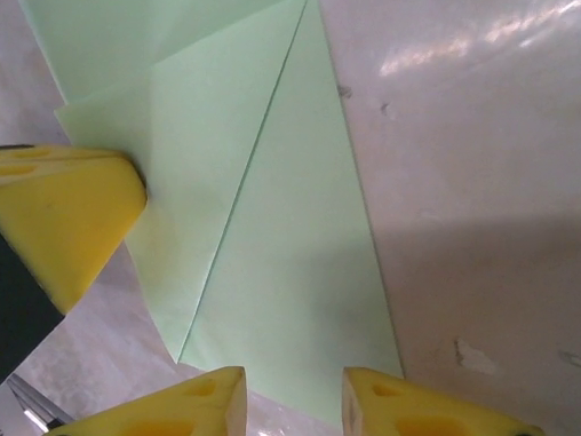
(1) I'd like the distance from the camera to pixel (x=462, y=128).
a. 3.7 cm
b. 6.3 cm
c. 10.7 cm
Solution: b
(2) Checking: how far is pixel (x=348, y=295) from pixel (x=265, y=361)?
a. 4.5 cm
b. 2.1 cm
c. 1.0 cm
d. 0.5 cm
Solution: a
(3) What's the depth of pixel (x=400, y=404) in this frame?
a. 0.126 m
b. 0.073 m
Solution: b
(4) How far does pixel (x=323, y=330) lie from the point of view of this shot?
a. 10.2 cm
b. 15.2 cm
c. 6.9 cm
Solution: a
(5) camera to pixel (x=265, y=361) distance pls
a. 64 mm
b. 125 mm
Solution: b
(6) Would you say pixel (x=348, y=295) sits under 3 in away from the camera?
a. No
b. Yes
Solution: a
